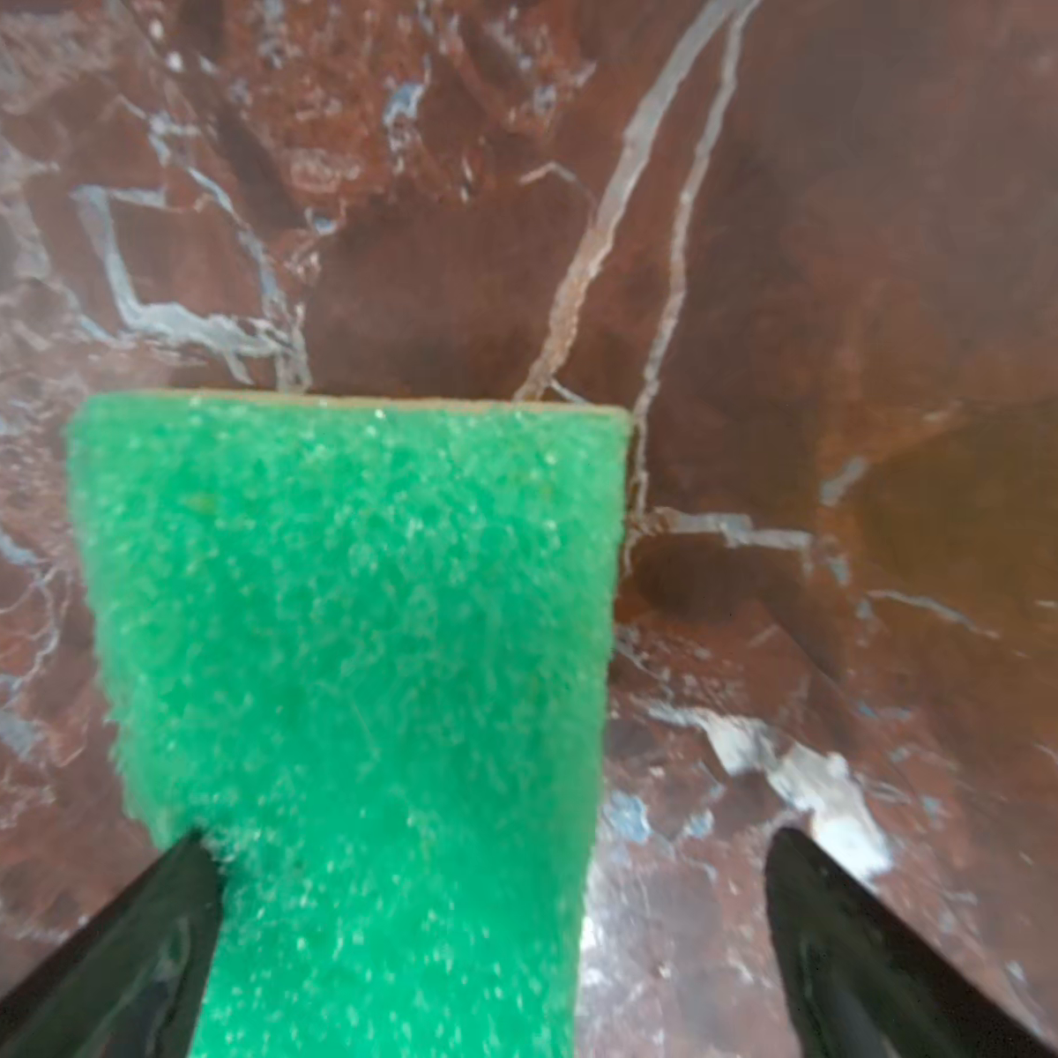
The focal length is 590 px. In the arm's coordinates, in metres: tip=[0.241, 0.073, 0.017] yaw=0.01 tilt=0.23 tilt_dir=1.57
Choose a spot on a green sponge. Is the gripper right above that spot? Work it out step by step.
Green sponge: pixel (352, 563)
Going straight down, the gripper lands at: (488, 870)
Gap right in the picture ≈ -0.016 m
Gap up in the picture ≈ 0.050 m
Picture right, in the arm's axes = (cos(yaw), sin(yaw)) = (cos(0.01), sin(0.01)) = (1.000, 0.010)
Picture up, in the arm's axes = (-sin(yaw), cos(yaw)) = (-0.010, 1.000)
Move = gap right · picture right + gap up · picture up = -0.016 · (1.000, 0.010) + 0.050 · (-0.010, 1.000) = (-0.017, 0.050) m
Goal = tip + move = (0.241, 0.073) + (-0.017, 0.050) = (0.224, 0.123) m
Length of the move = √((-0.017)² + 0.050²) = 0.053 m
Lined up (within 0.02 m)? 0.053 ≥ 0.02, so no
